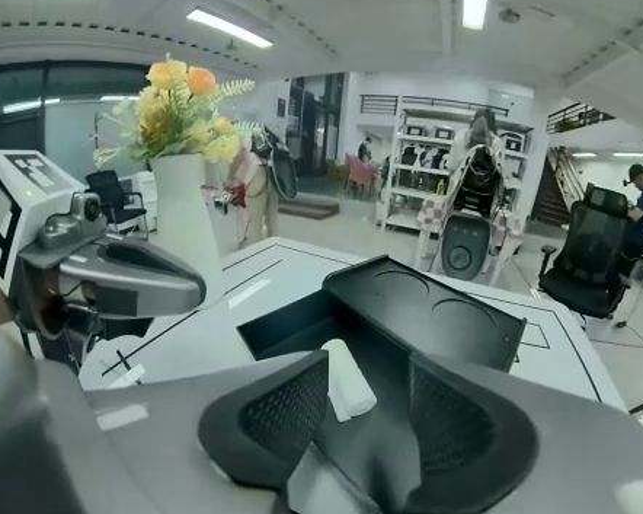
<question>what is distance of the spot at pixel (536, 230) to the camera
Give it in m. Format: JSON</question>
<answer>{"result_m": 3.074}</answer>
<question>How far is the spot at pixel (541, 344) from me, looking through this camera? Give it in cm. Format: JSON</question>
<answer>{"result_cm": 23.9}</answer>
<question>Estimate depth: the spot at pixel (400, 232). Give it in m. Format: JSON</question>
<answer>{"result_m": 3.346}</answer>
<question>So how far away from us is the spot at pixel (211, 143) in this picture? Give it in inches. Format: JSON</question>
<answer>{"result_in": 11.6}</answer>
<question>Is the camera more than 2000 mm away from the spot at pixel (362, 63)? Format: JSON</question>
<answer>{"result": true}</answer>
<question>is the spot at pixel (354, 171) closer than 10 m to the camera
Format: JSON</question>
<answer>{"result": true}</answer>
